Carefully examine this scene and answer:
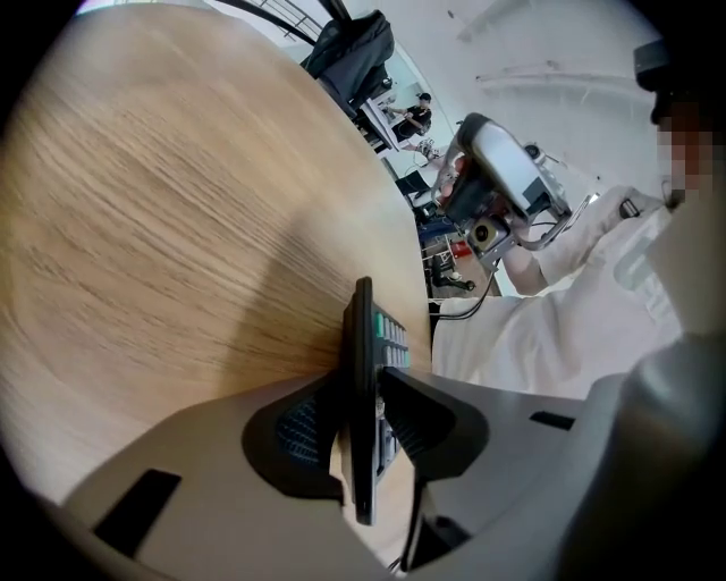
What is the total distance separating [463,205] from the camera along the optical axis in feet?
0.509

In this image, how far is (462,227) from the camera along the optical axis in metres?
0.184

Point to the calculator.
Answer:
[363, 353]

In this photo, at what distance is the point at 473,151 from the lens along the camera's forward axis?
3.19 inches

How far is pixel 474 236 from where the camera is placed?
178 millimetres

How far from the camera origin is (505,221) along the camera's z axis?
0.155m

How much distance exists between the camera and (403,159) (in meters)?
3.645

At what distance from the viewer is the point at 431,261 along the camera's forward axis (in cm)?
325.5

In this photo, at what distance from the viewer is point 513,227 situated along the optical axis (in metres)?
0.150
